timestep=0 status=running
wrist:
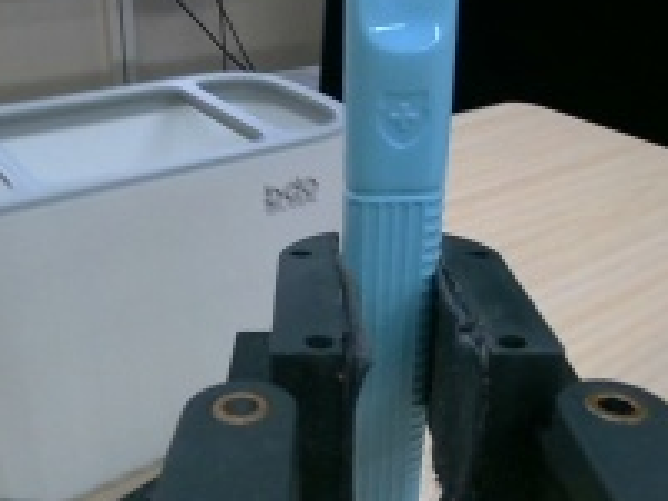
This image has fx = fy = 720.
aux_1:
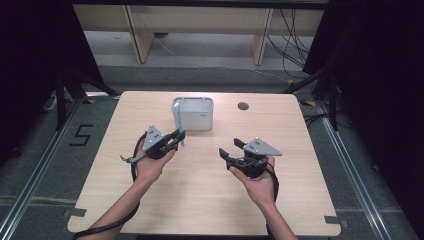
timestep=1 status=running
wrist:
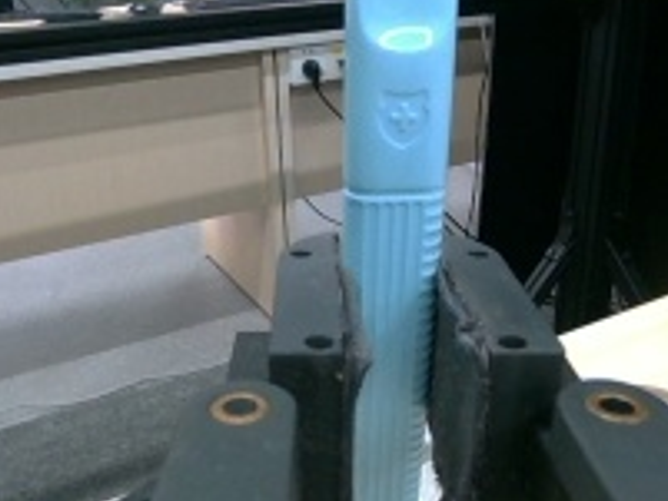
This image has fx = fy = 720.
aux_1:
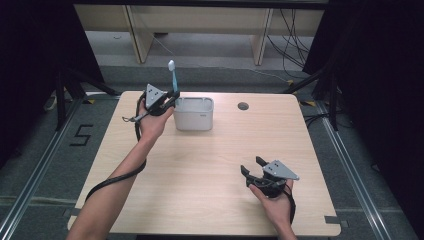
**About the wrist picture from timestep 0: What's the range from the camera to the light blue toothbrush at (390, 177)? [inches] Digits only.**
3.1

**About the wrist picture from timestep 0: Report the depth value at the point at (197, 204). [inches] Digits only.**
8.3

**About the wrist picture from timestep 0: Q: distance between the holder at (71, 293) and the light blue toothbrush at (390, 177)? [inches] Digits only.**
5.7

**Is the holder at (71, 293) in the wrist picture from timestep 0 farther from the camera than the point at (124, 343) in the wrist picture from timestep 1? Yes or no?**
No

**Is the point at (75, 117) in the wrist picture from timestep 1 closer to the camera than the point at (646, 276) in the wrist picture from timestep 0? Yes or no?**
No

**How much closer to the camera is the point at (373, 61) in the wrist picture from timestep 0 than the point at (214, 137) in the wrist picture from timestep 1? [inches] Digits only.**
59.2

